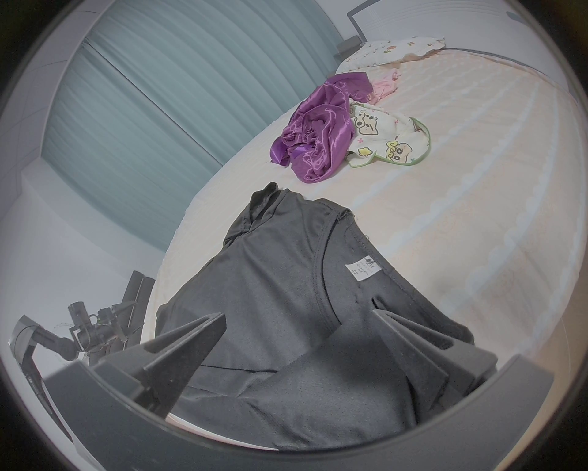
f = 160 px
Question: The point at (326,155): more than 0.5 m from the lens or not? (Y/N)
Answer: N

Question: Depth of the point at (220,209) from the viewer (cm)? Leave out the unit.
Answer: 52

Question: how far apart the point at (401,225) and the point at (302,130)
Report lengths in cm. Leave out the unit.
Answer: 27

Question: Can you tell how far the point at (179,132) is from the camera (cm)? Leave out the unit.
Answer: 112

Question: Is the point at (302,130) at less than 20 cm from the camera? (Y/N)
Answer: N

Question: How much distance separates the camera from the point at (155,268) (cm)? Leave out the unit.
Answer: 176

